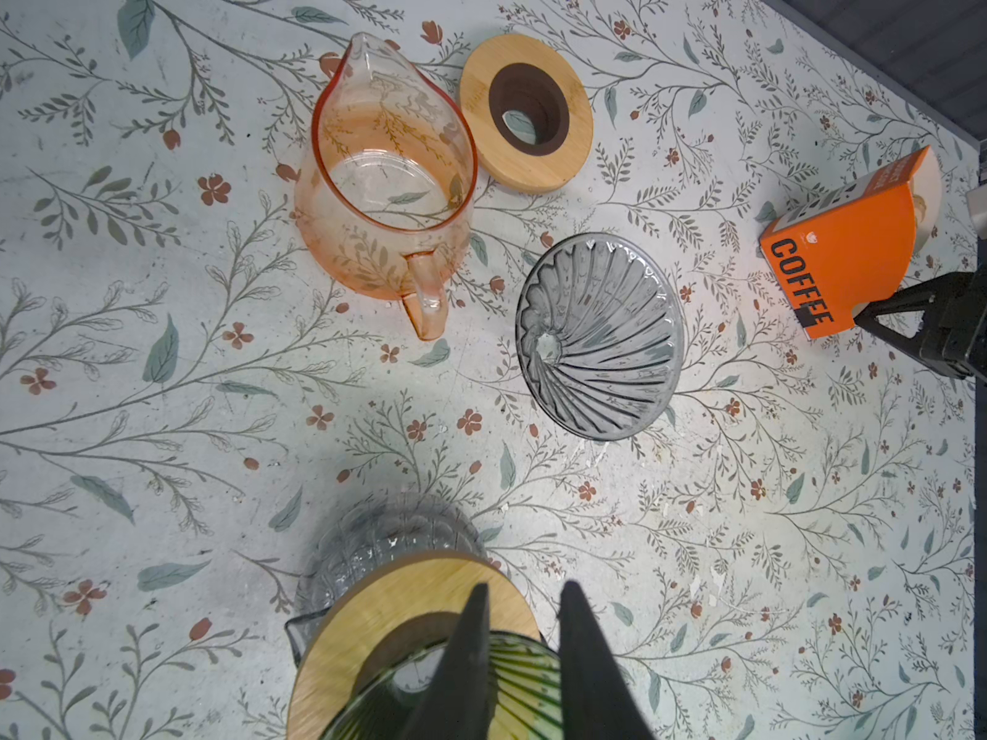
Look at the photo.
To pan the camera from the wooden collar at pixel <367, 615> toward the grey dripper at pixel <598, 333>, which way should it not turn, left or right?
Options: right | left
left
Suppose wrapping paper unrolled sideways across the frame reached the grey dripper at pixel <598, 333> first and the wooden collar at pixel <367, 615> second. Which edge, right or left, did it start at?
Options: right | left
right
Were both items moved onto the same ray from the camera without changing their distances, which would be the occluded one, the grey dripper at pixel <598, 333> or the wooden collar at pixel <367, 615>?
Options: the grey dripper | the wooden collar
the grey dripper
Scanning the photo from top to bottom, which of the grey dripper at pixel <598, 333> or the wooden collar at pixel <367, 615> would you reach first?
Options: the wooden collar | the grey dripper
the grey dripper
